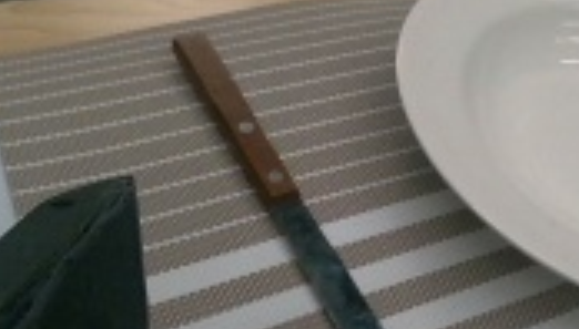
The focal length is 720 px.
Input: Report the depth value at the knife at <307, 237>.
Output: Approx. 26.8 centimeters.
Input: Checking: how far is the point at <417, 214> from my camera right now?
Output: Approx. 28.5 centimeters.
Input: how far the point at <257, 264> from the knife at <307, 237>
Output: Approx. 2.1 centimeters.
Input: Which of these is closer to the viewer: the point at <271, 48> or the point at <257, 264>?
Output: The point at <257, 264>.
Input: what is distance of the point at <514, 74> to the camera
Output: Approx. 33.1 centimeters.
